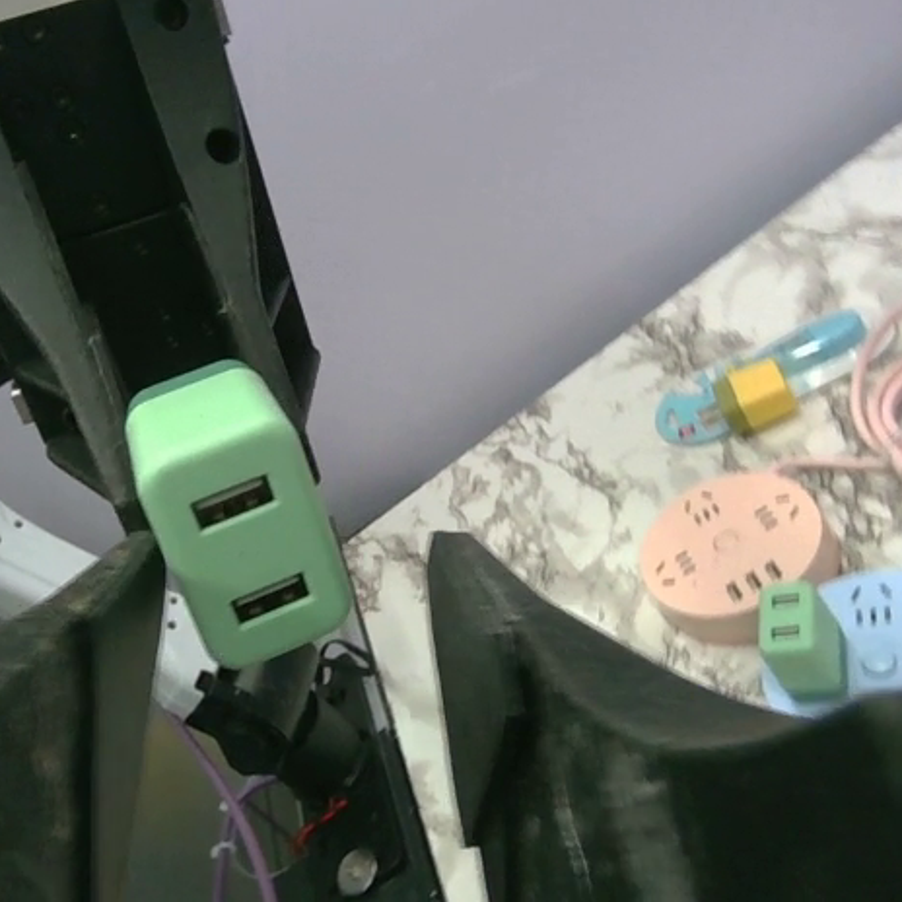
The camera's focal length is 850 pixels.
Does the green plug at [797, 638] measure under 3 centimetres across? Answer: nope
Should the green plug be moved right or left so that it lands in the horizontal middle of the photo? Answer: left
